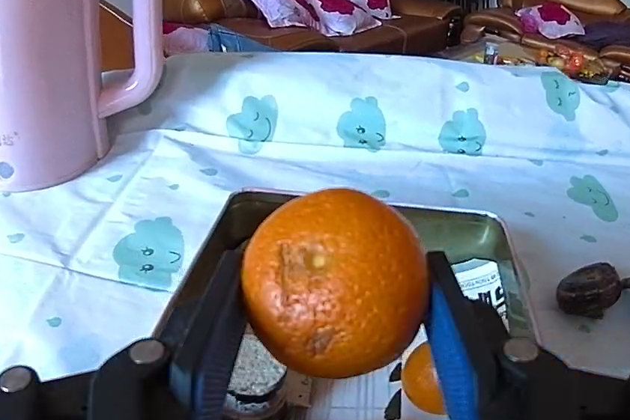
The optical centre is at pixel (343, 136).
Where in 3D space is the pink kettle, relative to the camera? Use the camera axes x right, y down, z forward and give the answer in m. [-0.226, -0.074, 0.273]
